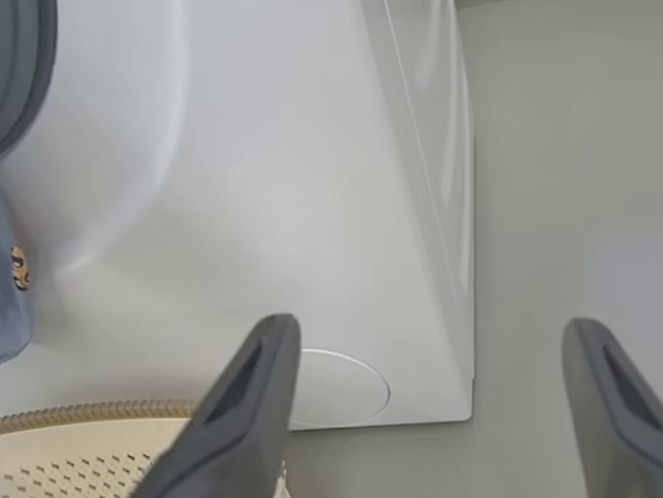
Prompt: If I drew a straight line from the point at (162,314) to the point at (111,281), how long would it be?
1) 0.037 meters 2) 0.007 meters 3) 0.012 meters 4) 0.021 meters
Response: 1

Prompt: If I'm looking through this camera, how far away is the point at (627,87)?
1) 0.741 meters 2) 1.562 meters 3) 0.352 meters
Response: 1

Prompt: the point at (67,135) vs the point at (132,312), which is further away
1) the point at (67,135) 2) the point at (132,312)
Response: 2

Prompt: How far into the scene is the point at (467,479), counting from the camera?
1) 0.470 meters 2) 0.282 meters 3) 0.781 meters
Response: 1

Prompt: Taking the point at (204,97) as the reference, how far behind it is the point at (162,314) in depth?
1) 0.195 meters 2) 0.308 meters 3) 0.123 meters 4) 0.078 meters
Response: 3

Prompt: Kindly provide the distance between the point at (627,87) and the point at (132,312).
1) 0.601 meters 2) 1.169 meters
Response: 1

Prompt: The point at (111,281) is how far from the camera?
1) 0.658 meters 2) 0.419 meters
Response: 2

